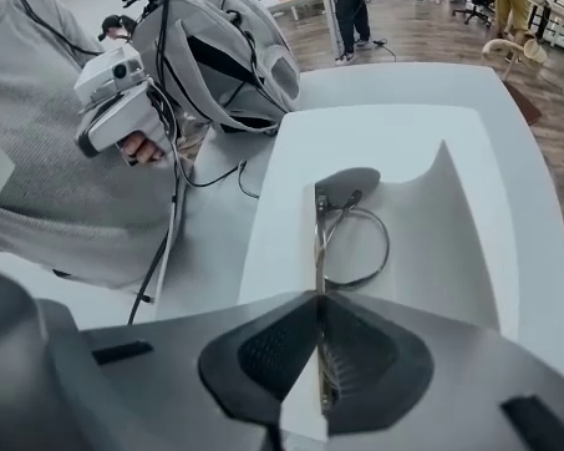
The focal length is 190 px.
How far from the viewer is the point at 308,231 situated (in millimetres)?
149

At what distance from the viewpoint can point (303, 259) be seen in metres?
0.145

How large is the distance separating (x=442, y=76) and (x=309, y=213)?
0.651m

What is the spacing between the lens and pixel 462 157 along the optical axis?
0.347 feet

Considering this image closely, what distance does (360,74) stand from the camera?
1.468 ft

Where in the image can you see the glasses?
(352, 246)

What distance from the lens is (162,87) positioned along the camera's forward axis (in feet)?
1.137

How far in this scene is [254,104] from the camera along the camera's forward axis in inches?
16.01

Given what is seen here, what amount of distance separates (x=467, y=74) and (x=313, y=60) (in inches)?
81.52

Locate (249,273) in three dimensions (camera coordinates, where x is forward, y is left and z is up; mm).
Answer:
(163, 28, -41)

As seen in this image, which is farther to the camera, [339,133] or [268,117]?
[268,117]

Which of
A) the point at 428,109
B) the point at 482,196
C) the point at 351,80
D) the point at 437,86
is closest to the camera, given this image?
the point at 482,196

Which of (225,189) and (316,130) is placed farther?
(225,189)

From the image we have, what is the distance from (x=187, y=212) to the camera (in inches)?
21.55

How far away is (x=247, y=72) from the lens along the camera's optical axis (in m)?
0.323

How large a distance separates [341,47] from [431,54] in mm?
1026

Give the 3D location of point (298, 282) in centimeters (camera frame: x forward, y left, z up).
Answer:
(14.1, -1.1, -4.3)

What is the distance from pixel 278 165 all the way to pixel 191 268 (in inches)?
16.46
